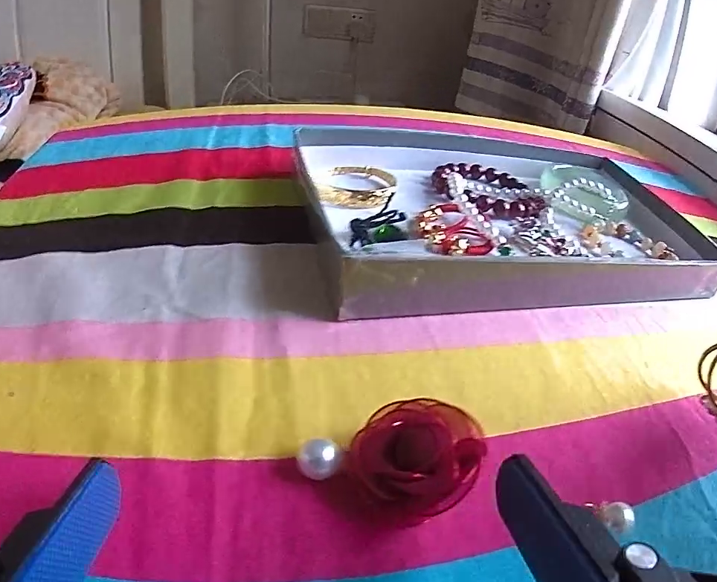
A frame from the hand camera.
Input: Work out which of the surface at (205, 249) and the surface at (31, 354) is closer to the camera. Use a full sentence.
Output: From the camera's viewpoint, the closer of the surface at (205, 249) and the surface at (31, 354) is the surface at (31, 354).
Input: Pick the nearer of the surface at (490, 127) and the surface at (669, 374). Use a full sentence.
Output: Between the surface at (490, 127) and the surface at (669, 374), the one that comes first in depth is the surface at (669, 374).
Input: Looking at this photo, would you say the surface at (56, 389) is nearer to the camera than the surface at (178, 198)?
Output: Yes.
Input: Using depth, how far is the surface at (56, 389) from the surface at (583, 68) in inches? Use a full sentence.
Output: Measured in 3D, the distance from the surface at (56, 389) to the surface at (583, 68) is 31.8 inches.
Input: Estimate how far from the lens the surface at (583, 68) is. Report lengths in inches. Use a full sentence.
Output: Seen from the camera, the surface at (583, 68) lies at a depth of 25.0 inches.
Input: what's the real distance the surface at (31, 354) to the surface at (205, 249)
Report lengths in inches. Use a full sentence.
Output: The surface at (31, 354) and the surface at (205, 249) are 4.2 inches apart.
